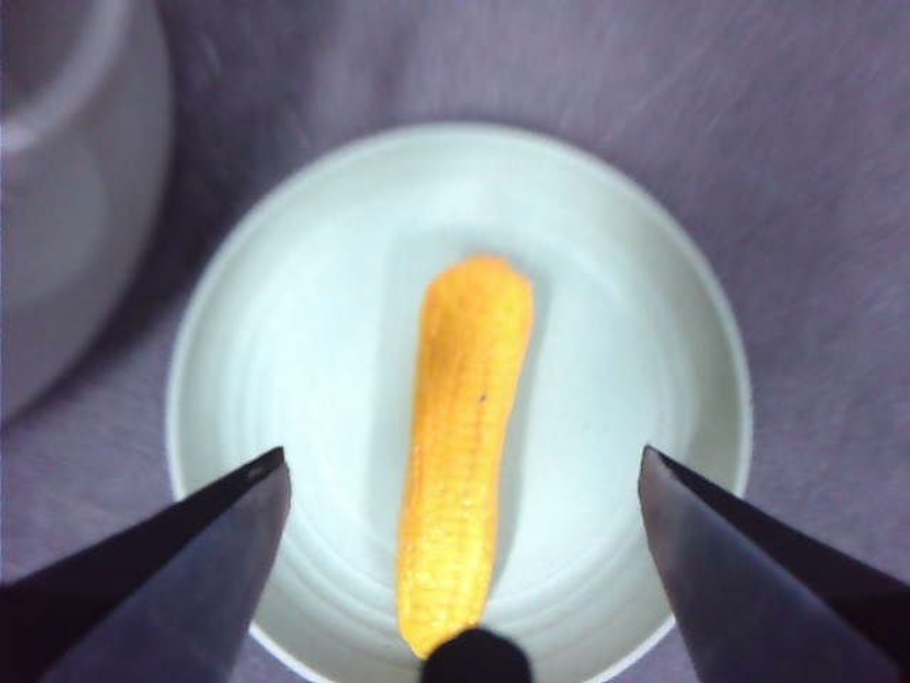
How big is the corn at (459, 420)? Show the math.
True size ~ 13.3 cm
Opposite edges: (422, 657), (486, 256)
Size in pixels = sqrt((486 - 422)**2 + (657 - 256)**2) = 406 px
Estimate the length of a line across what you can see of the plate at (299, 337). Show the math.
True size ~ 20.2 cm
Opposite edges: (168, 403), (750, 403)
Size in pixels = 750 - 168 = 582 px
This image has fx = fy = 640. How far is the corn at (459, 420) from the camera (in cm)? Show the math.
Depth = focal length * true size / size in pixels = 640 * 13.3 / 406 = 21.0 cm
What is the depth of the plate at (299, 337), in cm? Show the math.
Depth = focal length * true size / size in pixels = 640 * 20.2 / 582 = 22.2 cm
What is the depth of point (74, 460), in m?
0.240
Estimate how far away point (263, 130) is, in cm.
25.6
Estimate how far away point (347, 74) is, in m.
0.260
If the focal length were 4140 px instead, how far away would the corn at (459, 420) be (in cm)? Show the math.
Depth = focal length * true size / size in pixels = 4140 * 13.3 / 406 = 135.6 cm
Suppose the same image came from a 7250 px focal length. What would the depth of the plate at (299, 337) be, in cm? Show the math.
Depth = focal length * true size / size in pixels = 7250 * 20.2 / 582 = 251.6 cm
